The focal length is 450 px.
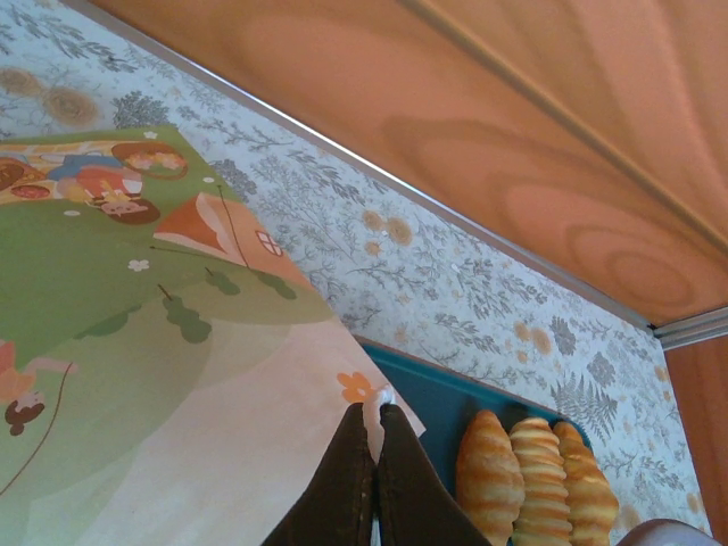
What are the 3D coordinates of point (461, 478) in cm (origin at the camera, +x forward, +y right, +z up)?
(42.8, 9.4, -20.0)

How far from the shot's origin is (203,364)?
24.2 centimetres

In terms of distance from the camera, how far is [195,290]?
26.4 cm

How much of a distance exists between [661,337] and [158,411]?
3.056ft

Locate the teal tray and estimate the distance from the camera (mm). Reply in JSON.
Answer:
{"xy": [449, 398], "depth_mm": 480}

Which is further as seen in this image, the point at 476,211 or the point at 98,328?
the point at 476,211

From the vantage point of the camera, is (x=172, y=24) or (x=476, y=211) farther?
(x=476, y=211)

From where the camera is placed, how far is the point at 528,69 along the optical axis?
1.578 ft

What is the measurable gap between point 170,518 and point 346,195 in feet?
1.289

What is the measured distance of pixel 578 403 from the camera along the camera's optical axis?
0.607m

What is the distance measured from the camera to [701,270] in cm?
72.3

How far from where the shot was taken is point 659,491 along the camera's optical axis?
62.4 centimetres

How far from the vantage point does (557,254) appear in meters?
0.731

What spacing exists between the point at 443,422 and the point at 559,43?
41.0 cm

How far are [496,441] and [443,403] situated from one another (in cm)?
6.5

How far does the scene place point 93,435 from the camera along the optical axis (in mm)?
204

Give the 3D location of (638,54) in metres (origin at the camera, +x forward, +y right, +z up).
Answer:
(0.453, 0.283, 0.225)

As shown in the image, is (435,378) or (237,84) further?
(237,84)
